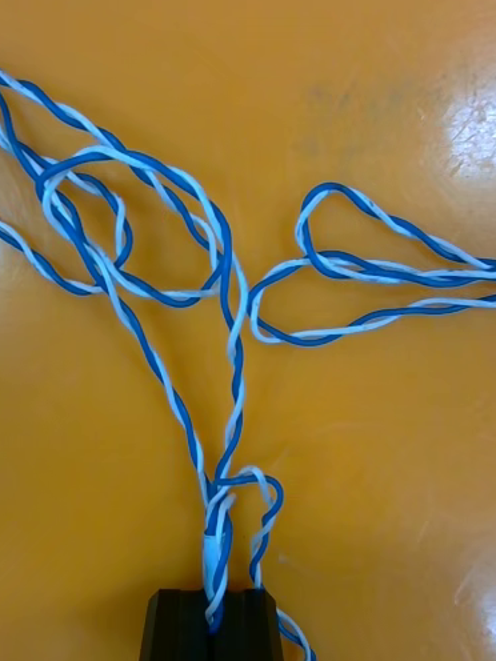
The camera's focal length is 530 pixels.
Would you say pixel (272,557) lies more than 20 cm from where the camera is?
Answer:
No
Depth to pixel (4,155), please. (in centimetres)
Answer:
About 8.7 cm
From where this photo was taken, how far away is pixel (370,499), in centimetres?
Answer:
About 10.0 cm
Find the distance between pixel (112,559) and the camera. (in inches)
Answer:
About 3.9 in
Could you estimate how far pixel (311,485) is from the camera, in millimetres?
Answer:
About 98 mm
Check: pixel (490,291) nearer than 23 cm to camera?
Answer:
Yes
